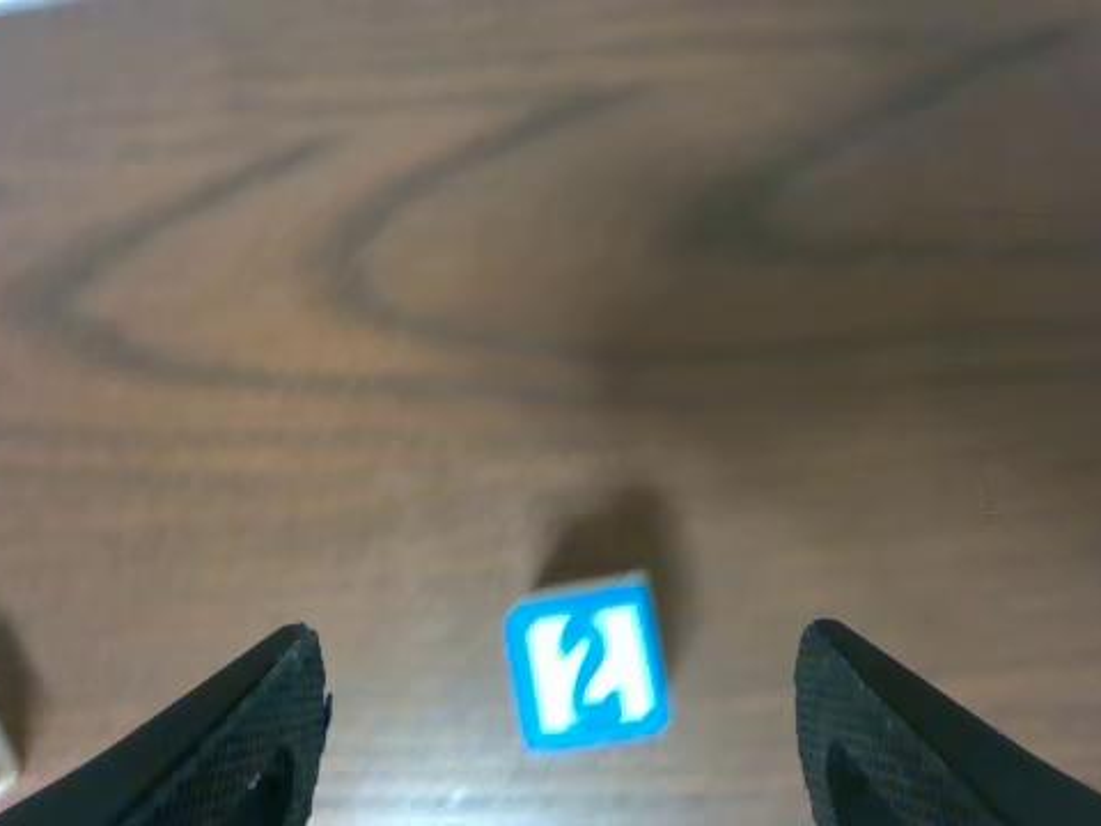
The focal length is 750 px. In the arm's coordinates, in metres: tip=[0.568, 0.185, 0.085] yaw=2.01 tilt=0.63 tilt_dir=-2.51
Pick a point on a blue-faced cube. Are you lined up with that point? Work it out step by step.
Blue-faced cube: pixel (586, 655)
Where the gripper would land if it went straight down: (590, 636)
Gap right in the picture: about -0.001 m
Gap up in the picture: about -0.004 m
Picture right, in the arm's axes = (cos(yaw), sin(yaw)) = (cos(2.01), sin(2.01)) = (-0.425, 0.905)
Picture up, in the arm's axes = (-sin(yaw), cos(yaw)) = (-0.905, -0.425)
Move = gap right * picture right + gap up * picture up = -0.001 * (-0.425, 0.905) + (-0.004) * (-0.905, -0.425) = (0.004, 0.001) m
Target = tip + move = (0.568, 0.185) + (0.004, 0.001) = (0.572, 0.186) m
Distance to move = sqrt(0.004^2 + 0.001^2) = 0.004 m
Lined up (within 0.02 m)? 0.004 < 0.02, so yes
